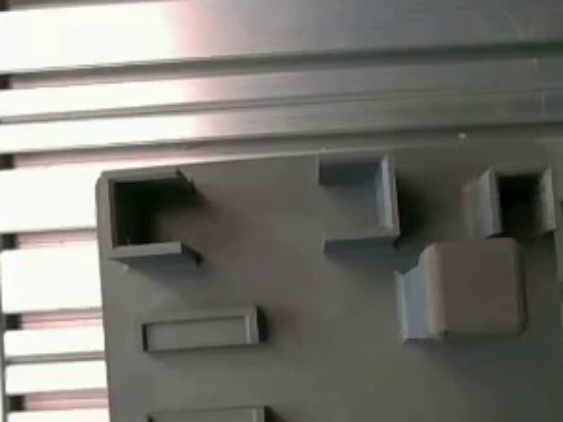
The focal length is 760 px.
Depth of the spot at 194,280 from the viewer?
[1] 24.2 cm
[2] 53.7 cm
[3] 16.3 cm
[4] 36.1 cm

4

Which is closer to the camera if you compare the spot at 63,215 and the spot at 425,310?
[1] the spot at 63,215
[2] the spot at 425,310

2

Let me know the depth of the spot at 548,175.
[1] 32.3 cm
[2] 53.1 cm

1

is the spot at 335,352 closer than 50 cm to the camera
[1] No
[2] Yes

2

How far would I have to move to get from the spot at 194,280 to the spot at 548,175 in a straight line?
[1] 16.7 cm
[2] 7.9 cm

1

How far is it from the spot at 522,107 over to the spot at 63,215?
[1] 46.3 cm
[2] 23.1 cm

2

